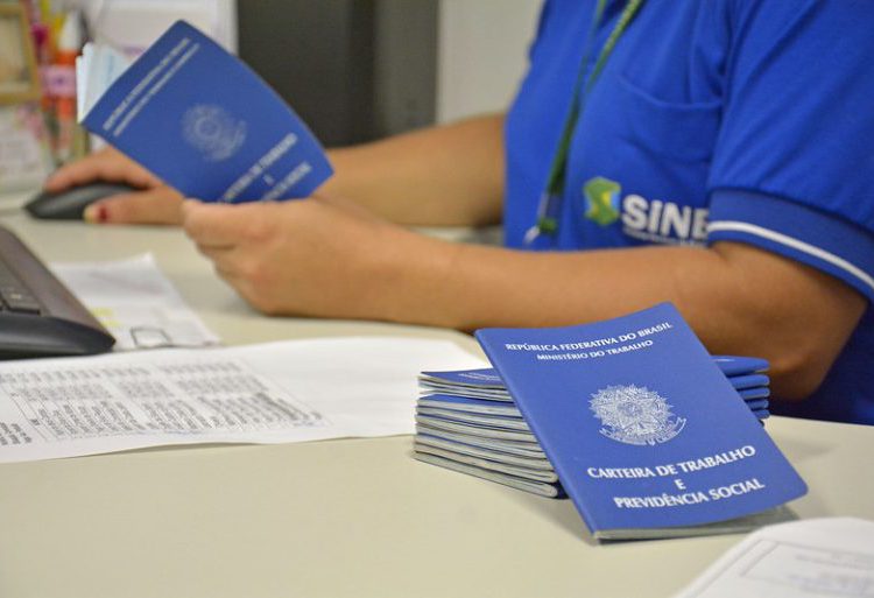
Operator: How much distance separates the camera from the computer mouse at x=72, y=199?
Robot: 139.9 centimetres
